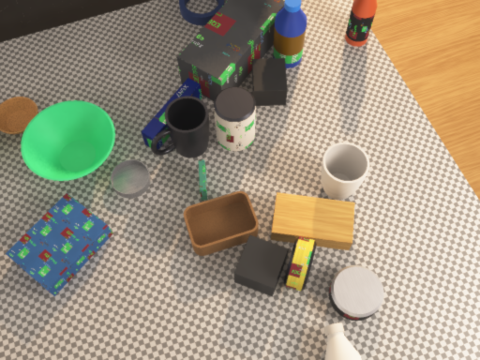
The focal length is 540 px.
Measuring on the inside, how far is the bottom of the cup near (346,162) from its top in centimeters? 8.7
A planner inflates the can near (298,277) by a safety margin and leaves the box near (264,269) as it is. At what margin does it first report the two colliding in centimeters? 0.6
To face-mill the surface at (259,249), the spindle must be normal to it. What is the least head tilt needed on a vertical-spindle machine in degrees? 0
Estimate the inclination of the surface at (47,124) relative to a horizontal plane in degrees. 54
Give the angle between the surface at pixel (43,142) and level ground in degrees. 52
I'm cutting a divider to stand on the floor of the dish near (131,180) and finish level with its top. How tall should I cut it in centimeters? 1.6
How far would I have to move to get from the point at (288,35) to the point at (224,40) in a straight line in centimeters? 12.2
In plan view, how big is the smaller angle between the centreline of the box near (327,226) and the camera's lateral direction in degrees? 8
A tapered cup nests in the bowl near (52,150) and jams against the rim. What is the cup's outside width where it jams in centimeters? 16.0
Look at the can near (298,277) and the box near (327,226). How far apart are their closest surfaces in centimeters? 0.5
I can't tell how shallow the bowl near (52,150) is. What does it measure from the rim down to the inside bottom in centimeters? 6.0
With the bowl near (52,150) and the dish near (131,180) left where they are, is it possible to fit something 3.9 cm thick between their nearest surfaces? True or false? False
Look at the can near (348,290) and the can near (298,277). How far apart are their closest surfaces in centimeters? 3.9
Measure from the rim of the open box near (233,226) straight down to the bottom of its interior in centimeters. 3.8
